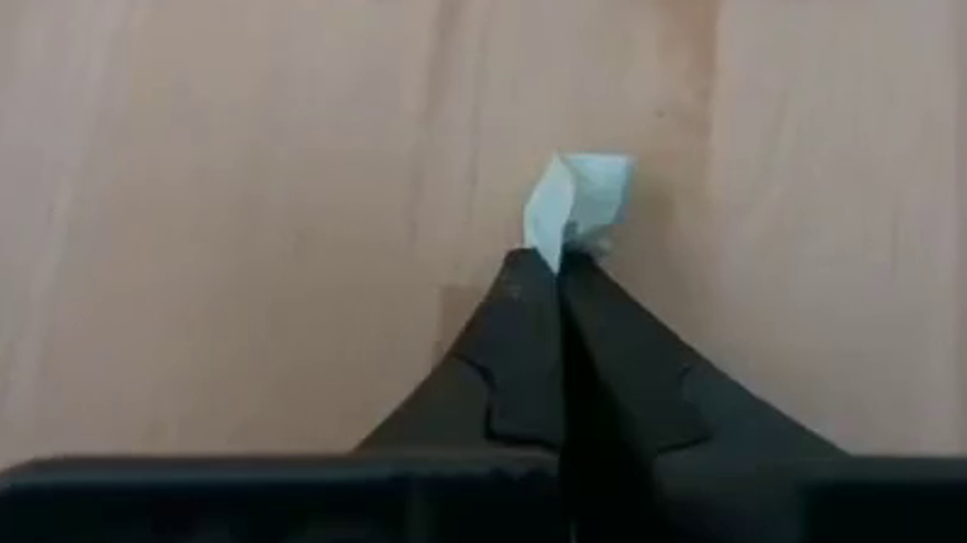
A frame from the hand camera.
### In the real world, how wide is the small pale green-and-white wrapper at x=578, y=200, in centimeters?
1.1 centimeters

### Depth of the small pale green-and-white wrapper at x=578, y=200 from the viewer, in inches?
3.9 inches

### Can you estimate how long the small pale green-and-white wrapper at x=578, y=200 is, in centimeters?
1.5 centimeters

